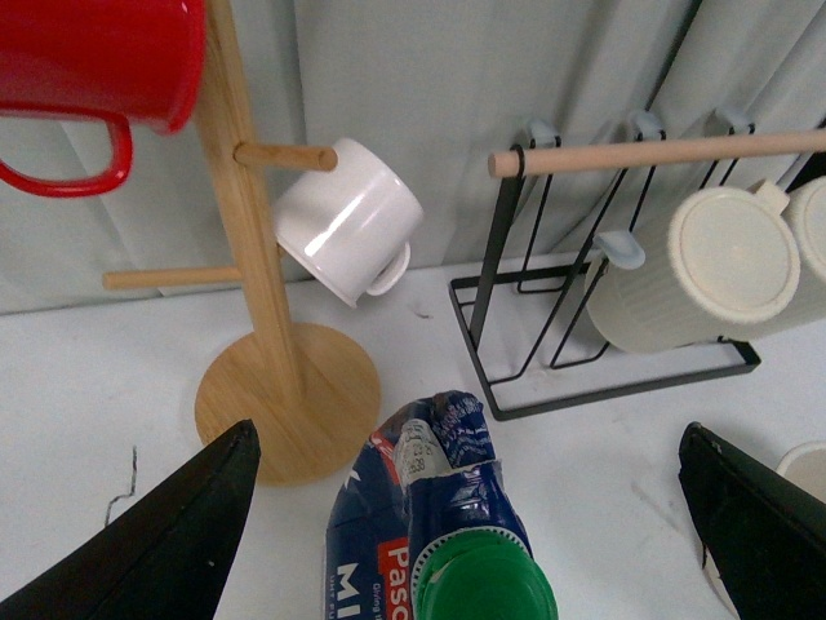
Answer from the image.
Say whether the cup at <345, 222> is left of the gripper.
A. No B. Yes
B.

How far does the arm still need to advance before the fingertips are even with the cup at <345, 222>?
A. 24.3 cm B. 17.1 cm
B.

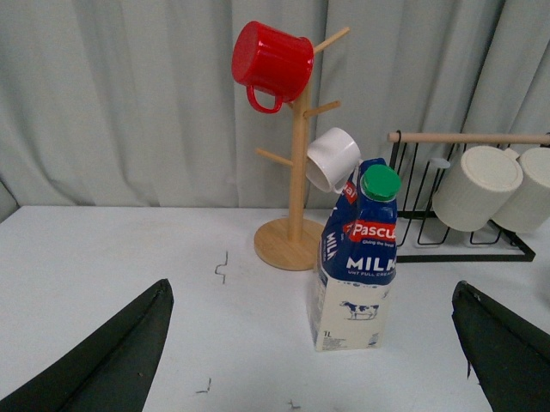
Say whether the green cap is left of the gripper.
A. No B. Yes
A.

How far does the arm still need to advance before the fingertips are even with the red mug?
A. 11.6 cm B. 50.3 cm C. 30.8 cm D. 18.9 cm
C.

